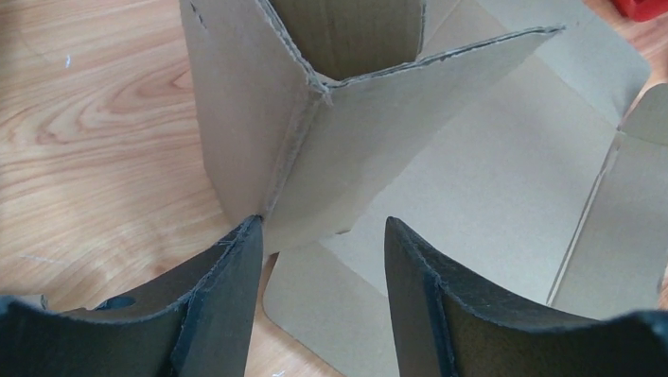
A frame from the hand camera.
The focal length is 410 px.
Question: Taking depth into account, what's the distance between pixel (399,251) and pixel (406,109)?
Answer: Estimated: 4.1 cm.

Question: Ranking pixel (364,332) and pixel (439,303) by distance from the camera, which comes out farther?
Answer: pixel (364,332)

Question: Depth to pixel (420,208), please.
Answer: Estimated at 27.7 cm.

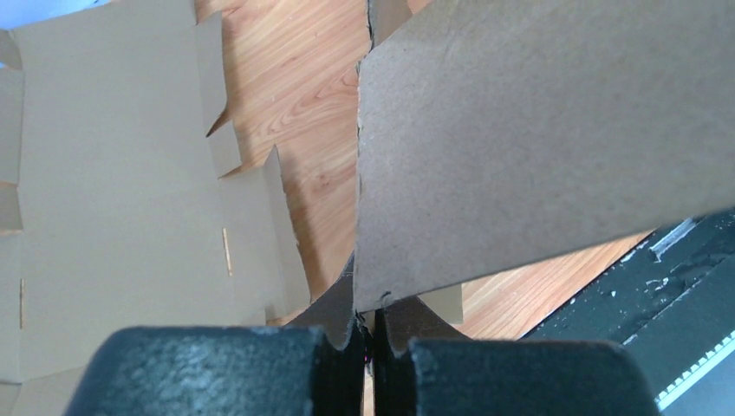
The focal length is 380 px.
Question: Taking depth into account, what's the distance between pixel (42,38) and pixel (237,60)?
Answer: Estimated: 29.1 cm.

Question: Ranking pixel (684,290) and pixel (29,20) by distance from the camera, which comes out farther?
Answer: pixel (29,20)

Question: Depth to pixel (159,237), please.
Answer: Estimated at 45.1 cm.

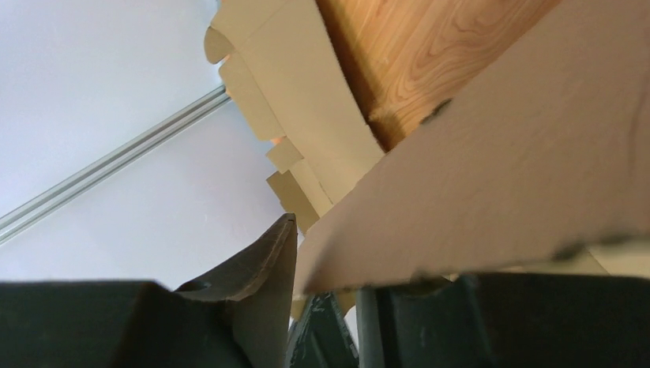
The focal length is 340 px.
Question: Taking depth into account, what's the distance between pixel (411,90) and pixel (77,161)?
Answer: Estimated: 65.1 cm.

Question: Ranking pixel (268,14) and pixel (272,245) by distance from the camera, which comes out farther?
Answer: pixel (268,14)

Question: Depth to pixel (61,258), please.
Answer: Estimated at 65.2 cm.

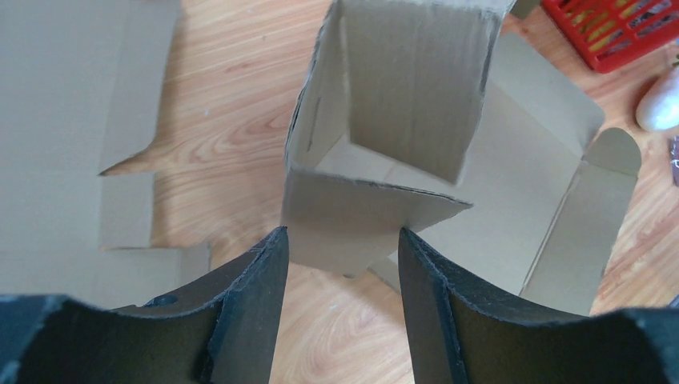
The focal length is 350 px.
Question: Taking depth into account, what's the distance between pixel (252,128) and pixel (47,170)?
Answer: Estimated: 16.4 cm.

Question: Ranking pixel (594,64) and pixel (234,186) by distance from the camera, which comes out farther?
Answer: pixel (594,64)

Question: Depth to pixel (98,152), please.
Answer: Estimated at 28.1 cm.

